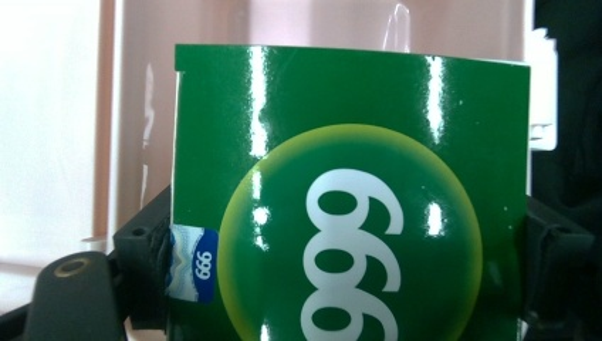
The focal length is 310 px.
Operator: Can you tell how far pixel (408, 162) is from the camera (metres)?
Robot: 0.069
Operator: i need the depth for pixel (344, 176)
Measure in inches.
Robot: 2.7
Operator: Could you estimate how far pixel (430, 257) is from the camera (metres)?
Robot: 0.070
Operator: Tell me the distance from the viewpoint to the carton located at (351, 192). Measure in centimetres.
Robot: 7.0
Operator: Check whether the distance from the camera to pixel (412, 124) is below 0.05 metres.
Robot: no
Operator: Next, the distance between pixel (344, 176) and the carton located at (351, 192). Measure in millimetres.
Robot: 4
